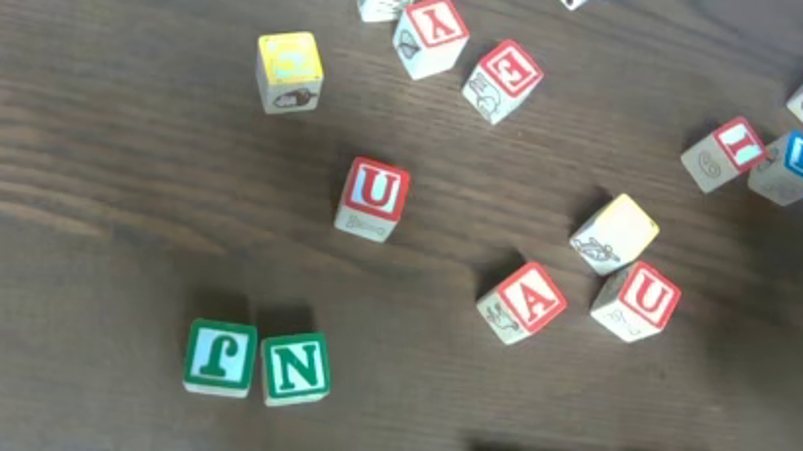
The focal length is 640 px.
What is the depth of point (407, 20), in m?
0.364
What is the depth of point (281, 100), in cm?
35.3
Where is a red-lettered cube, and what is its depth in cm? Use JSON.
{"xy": [525, 302], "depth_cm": 33.1}
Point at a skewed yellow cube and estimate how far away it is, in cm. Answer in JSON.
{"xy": [289, 63], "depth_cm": 33.9}
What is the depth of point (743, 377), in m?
0.381
